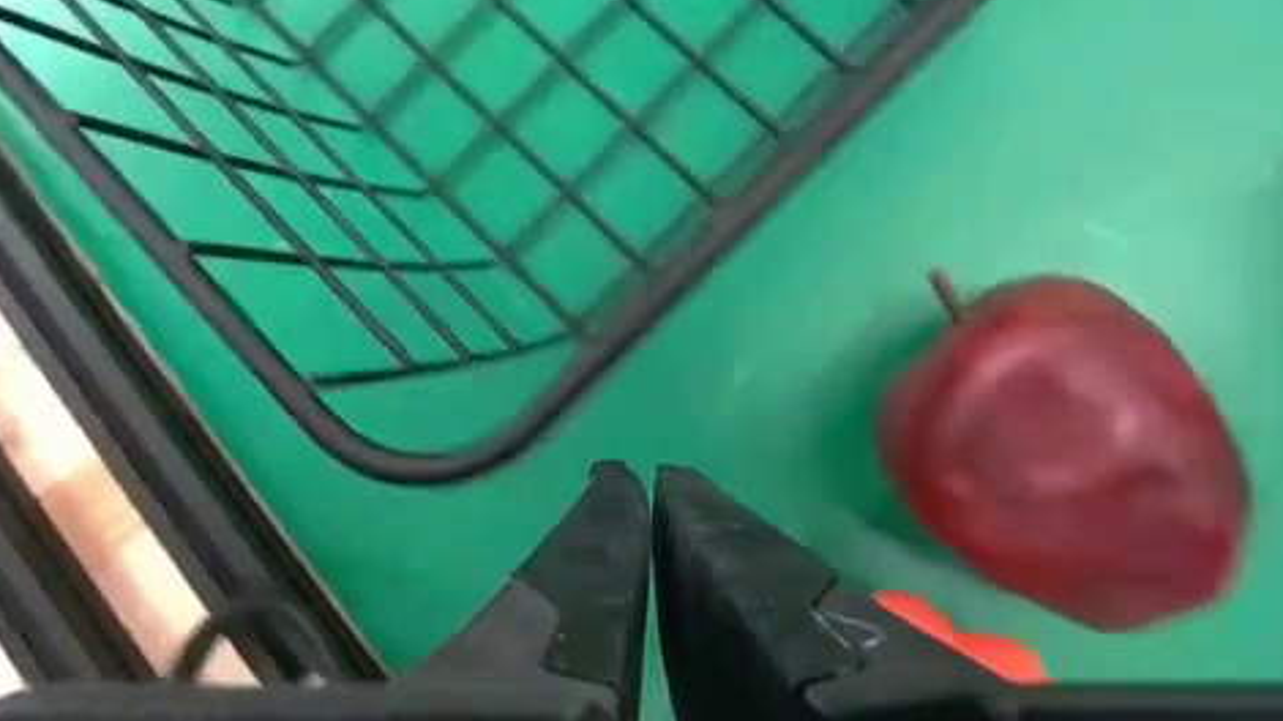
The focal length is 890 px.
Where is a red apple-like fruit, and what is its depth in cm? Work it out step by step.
Position in the image: (1060, 451)
Opposite edges: (1018, 592), (1128, 306)
Size in the image = sqrt((1128 - 1018)^2 + (592 - 306)^2) = 306 px
True size: about 6.2 cm
Distance = focal length * true size / size in the image = 890 * 6.2 / 306 = 18.0 cm
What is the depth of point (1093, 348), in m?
0.171
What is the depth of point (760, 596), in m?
0.071
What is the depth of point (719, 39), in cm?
24.5
